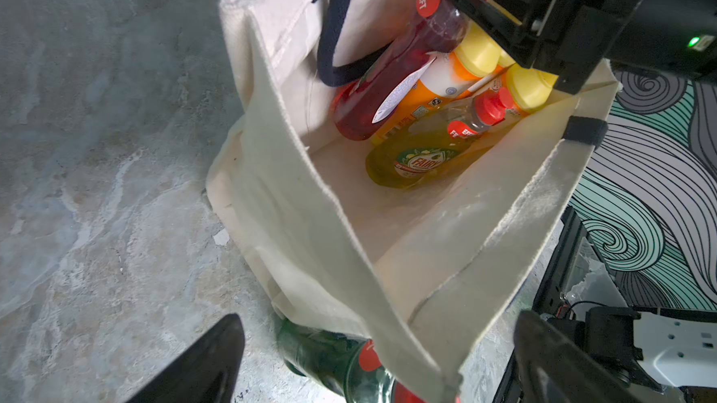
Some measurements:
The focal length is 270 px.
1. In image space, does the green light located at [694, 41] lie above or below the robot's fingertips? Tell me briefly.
The green light located at [694, 41] appears above the robot's fingertips in the picture.
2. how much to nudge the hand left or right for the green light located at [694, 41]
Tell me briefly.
Approximately 16.2 cm right.
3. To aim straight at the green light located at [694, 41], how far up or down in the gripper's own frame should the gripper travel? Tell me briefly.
Just 7.9 cm up.
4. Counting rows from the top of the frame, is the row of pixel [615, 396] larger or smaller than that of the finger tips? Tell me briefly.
The row number is larger for pixel [615, 396].
